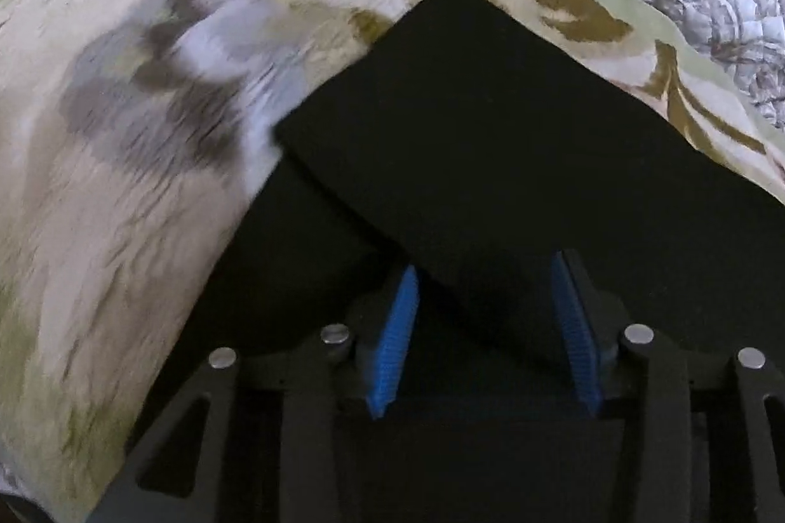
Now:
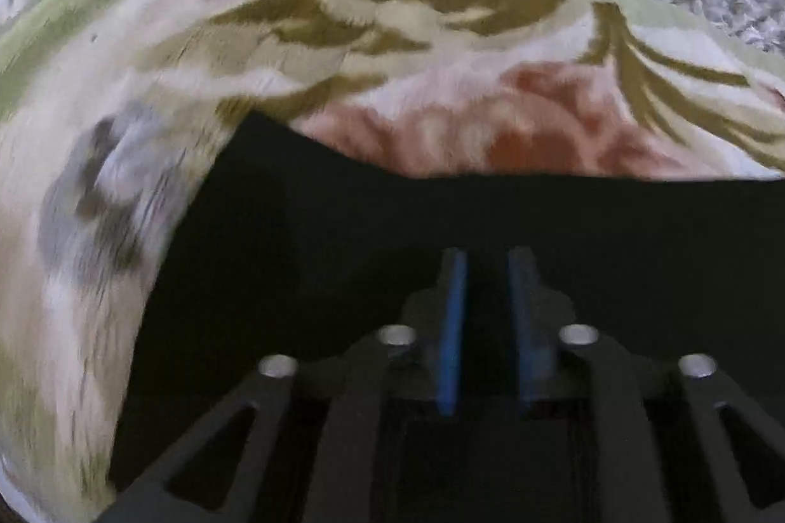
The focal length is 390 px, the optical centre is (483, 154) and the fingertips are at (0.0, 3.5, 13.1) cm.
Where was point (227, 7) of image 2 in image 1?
out of view
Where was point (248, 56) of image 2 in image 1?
out of view
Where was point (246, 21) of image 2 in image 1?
out of view
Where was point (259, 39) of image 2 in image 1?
out of view
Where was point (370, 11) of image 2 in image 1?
out of view
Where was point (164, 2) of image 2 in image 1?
out of view
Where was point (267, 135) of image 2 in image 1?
[397, 62]
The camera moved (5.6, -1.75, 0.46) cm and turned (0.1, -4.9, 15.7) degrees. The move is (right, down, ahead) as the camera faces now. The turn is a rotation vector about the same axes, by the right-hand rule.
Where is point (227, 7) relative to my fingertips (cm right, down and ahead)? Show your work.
Match in image 1: out of view, so can't triangulate
Depth: about 15.6 cm
Right of the camera: about -13.0 cm
Down from the camera: about -7.5 cm
Offset = (right, down, depth) - fingertips = (-13.0, -7.5, 15.6) - (0.0, 3.5, 13.1) = (-13.0, -11.0, 2.5) cm
Would the fingertips close on that exact spot? no
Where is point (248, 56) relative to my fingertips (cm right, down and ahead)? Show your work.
Match in image 1: out of view, so can't triangulate
Depth: about 14.7 cm
Right of the camera: about -10.5 cm
Down from the camera: about -4.4 cm
Offset = (right, down, depth) - fingertips = (-10.5, -4.4, 14.7) - (0.0, 3.5, 13.1) = (-10.5, -7.9, 1.6) cm
Would the fingertips close on that exact spot? no
